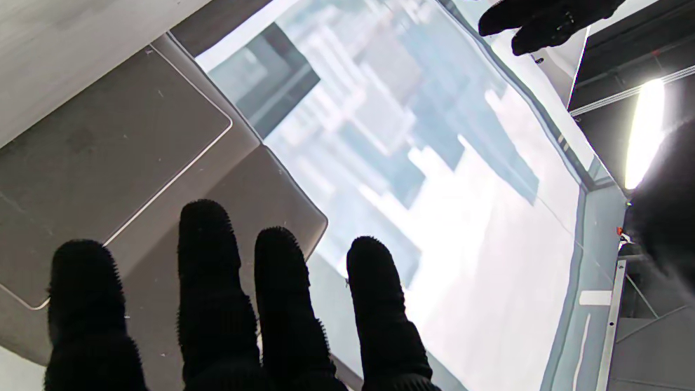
1. I want to know how far the chair at pixel x=94, y=163 is from point x=577, y=265. A rough figure will do.
1136 mm
2. What's the distance between point x=172, y=324 and point x=328, y=259? A rough figure will do.
255 mm
3. What is the depth value of the chair at pixel x=94, y=163? A rough figure will do.
450 mm
